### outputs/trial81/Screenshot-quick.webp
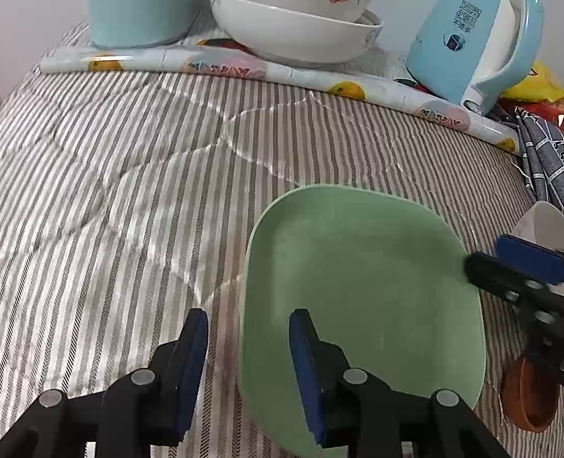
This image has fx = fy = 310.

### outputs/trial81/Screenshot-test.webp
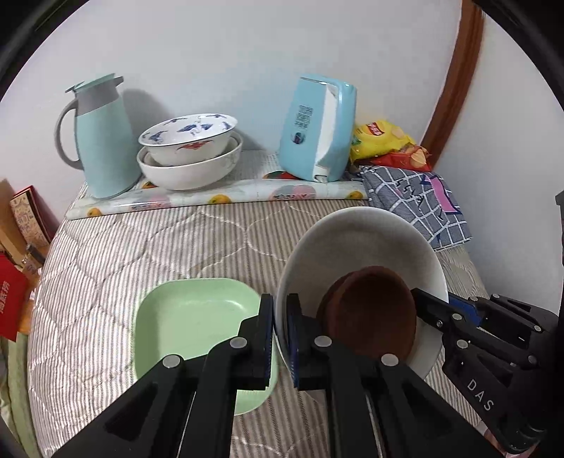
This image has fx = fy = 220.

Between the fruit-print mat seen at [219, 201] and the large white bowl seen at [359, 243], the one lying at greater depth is the fruit-print mat.
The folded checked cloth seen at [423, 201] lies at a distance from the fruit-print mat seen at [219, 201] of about 40.0 cm.
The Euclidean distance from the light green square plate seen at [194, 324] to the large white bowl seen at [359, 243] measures 19.0 cm.
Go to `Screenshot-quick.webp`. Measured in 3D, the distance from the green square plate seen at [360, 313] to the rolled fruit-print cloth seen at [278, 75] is 22.5 cm.
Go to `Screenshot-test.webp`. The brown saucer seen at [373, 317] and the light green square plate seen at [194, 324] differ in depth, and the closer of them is the brown saucer.
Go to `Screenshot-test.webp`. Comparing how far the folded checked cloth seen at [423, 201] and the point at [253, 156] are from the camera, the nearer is the folded checked cloth seen at [423, 201].
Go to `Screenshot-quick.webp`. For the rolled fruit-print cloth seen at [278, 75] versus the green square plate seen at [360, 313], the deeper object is the rolled fruit-print cloth.
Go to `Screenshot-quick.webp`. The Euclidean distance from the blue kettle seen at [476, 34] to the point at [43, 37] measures 64.0 cm.
